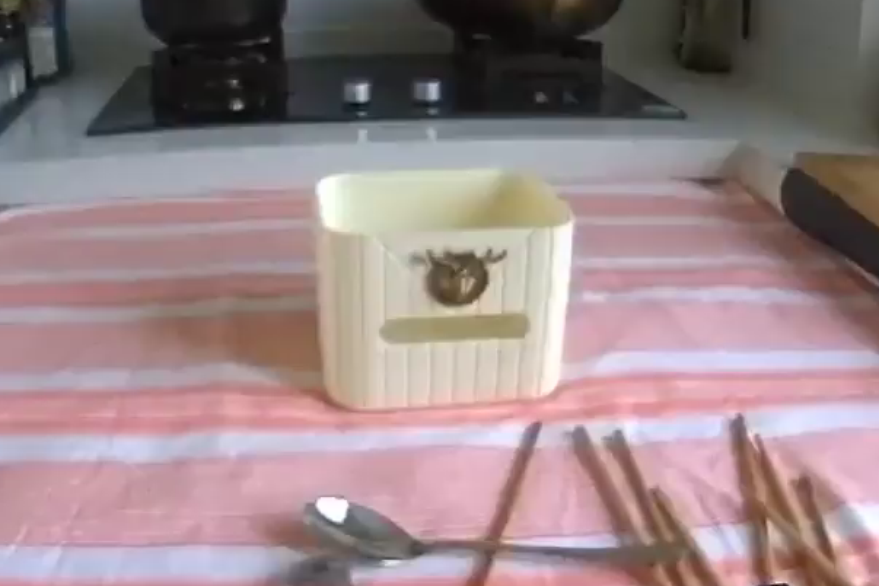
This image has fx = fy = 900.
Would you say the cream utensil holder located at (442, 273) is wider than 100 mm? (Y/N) Y
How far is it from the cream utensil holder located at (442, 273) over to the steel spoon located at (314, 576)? around 204 mm
